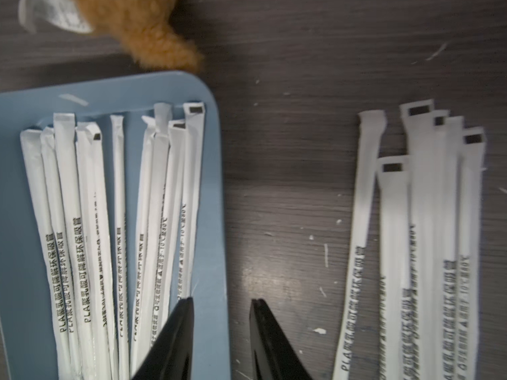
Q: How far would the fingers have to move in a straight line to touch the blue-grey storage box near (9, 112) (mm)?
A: 199
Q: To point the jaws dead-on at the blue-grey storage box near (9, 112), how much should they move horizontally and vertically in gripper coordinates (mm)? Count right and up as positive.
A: (-161, 57)
